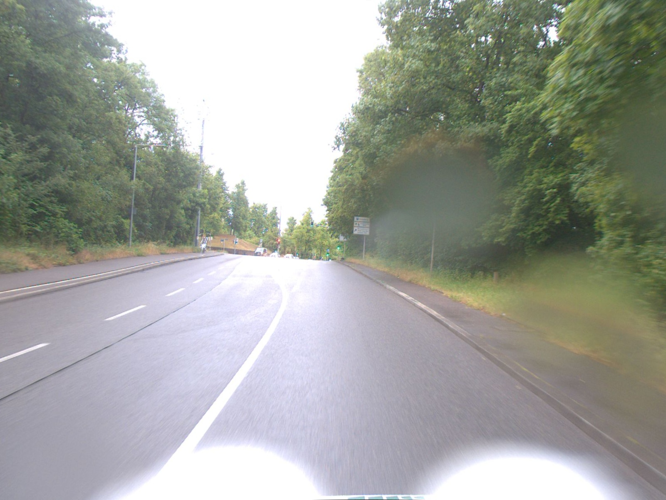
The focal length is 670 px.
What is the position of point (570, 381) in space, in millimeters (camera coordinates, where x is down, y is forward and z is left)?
(1373, 7266, -2602)

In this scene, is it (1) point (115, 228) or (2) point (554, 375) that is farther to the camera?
(1) point (115, 228)

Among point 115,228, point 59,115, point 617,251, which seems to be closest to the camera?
point 617,251

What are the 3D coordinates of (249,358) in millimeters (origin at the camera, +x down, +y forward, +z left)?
(1361, 8922, 1103)

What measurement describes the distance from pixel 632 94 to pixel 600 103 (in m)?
0.44

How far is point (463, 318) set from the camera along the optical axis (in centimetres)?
1326

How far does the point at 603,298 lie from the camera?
11.4 metres

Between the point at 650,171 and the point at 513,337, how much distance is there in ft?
11.7

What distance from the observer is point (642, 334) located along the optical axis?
9.25 m

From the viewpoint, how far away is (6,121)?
31.1m

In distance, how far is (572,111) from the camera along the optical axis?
31.3 feet

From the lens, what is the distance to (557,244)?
23277 millimetres

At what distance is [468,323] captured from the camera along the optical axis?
12625mm

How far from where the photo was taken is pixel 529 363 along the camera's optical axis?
8280mm

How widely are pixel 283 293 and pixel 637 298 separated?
1140cm

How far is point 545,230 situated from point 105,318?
14.3 m

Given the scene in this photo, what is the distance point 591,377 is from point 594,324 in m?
3.15

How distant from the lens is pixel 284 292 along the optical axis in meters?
21.1

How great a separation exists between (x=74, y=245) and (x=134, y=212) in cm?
1898

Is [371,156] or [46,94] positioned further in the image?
[46,94]

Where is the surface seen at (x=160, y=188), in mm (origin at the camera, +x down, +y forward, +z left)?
(-5157, 60301, 15296)

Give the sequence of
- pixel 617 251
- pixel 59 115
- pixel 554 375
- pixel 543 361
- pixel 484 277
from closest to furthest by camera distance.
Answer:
pixel 554 375, pixel 543 361, pixel 617 251, pixel 484 277, pixel 59 115

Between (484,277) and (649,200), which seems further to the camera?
(484,277)
